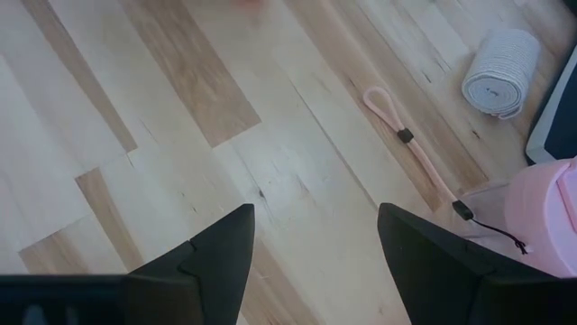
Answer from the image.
how much distance between gripper fingers and the roll at (501,70)
(Unit: metres) A rough figure will do. Return JSON.
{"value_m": 0.28}
